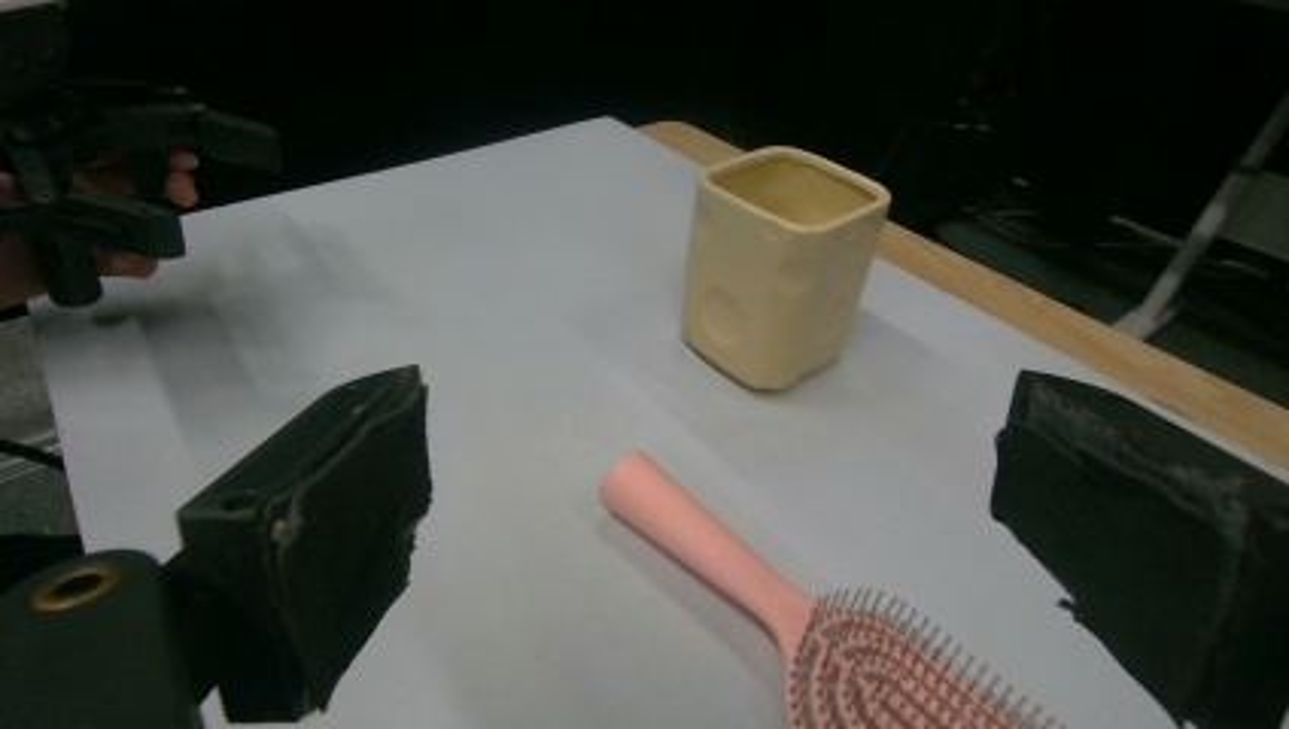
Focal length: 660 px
Q: Gust hitting the pink hairbrush on its centre-facing side: would it move left or right in the photo?
A: right
Q: Would the pink hairbrush be in the half of this photo touching the neighbouring image if the neighbour went on the left?
A: no
